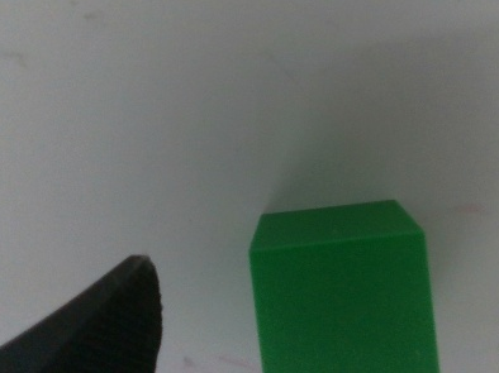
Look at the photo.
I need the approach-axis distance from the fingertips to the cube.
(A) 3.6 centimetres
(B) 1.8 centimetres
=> (A)
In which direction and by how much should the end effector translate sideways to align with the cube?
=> Right 0.4 centimetres
